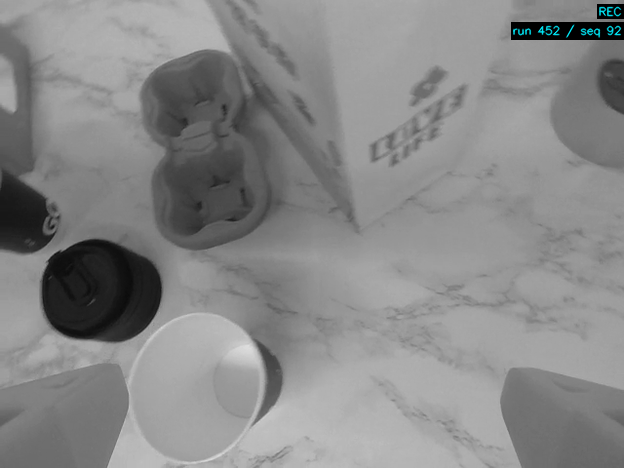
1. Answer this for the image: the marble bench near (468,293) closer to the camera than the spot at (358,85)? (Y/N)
N.
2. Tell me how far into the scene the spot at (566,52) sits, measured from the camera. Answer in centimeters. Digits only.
39.1
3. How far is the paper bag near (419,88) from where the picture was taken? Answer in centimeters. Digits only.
21.2
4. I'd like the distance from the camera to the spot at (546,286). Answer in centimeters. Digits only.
32.2
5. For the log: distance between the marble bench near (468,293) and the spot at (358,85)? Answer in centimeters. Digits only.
22.4
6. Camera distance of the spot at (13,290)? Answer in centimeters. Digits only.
40.4
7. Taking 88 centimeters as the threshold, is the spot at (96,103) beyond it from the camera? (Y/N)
N.
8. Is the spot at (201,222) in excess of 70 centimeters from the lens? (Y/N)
N.
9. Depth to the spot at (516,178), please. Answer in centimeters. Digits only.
35.7
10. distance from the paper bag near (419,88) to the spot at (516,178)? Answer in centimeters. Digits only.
19.8
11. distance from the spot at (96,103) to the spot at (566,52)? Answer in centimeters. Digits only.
53.6
